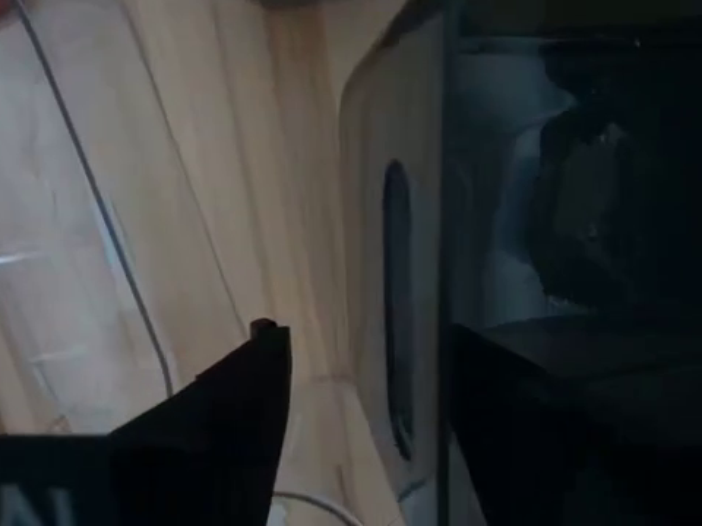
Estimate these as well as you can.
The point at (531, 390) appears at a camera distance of 7 cm.
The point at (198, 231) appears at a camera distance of 25 cm.
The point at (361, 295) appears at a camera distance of 22 cm.
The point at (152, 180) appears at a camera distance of 24 cm.
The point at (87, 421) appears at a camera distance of 29 cm.
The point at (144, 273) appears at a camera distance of 26 cm.
